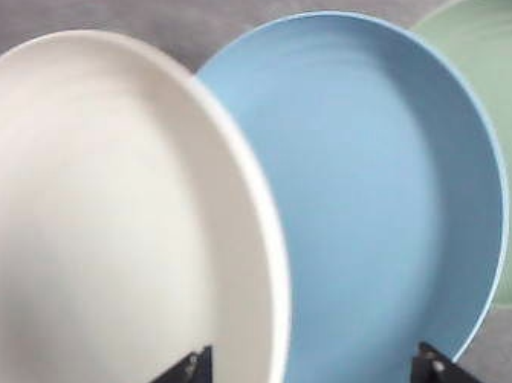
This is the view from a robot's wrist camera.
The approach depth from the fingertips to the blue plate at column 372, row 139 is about 229 mm.
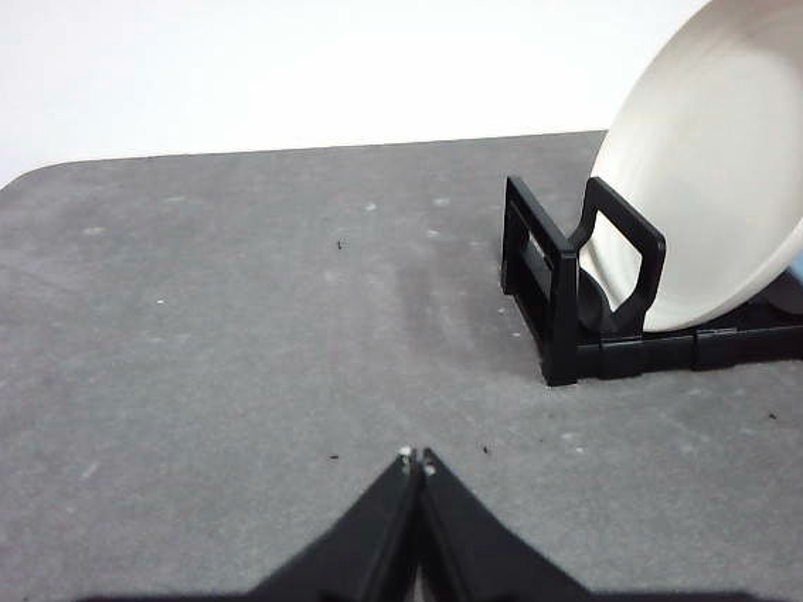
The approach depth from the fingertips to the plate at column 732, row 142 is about 260 mm.
